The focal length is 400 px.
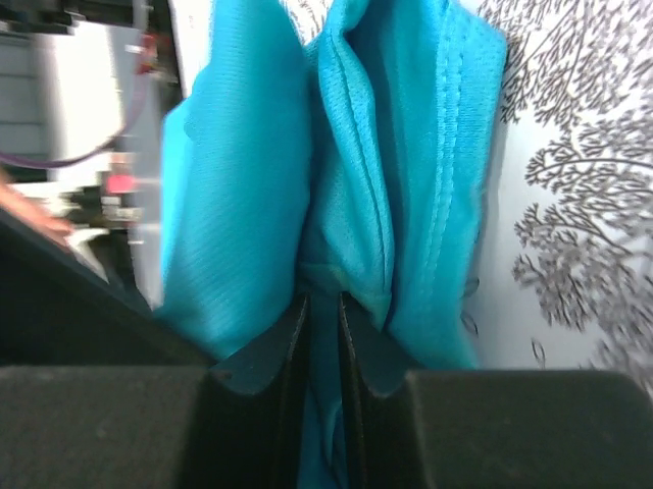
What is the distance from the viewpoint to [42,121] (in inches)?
78.47

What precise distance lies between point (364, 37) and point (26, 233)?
0.095 m

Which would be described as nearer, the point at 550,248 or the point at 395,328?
the point at 550,248

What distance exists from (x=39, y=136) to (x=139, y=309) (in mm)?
2423

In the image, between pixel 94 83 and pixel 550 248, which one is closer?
pixel 550 248

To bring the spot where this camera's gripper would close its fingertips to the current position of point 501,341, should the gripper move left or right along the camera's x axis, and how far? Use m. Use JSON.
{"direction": "right", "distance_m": 0.044}

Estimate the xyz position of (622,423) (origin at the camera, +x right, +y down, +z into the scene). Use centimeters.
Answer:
(2.3, 1.4, 3.1)

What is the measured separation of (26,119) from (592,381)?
2.541 metres

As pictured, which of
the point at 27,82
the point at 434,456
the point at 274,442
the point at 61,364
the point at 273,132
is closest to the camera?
the point at 434,456

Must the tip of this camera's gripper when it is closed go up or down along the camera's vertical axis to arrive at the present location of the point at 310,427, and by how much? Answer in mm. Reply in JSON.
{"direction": "down", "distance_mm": 38}

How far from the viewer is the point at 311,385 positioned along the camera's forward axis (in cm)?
13.0

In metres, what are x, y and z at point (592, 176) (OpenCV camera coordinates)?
(0.051, -0.014, 0.076)

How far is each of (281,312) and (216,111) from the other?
59 mm

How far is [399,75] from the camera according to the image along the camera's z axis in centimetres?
10.7

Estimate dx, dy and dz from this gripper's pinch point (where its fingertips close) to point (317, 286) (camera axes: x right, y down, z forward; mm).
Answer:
(-2, -7, -19)

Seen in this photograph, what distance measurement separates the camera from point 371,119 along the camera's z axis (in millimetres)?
107

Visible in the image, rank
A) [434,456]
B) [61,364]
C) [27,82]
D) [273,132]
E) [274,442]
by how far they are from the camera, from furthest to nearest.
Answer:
1. [27,82]
2. [273,132]
3. [61,364]
4. [274,442]
5. [434,456]

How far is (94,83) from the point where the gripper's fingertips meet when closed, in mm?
2441

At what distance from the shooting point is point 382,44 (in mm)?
109

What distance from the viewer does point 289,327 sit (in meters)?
0.107

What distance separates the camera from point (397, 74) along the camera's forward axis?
0.107 m

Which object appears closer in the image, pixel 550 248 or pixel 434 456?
pixel 434 456

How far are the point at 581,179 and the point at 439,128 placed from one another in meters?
0.033

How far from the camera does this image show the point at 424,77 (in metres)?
0.100

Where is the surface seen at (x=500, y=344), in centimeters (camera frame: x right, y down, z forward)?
(4.3, 2.4, 9.8)

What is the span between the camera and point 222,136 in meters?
0.103

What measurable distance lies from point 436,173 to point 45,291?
90 mm
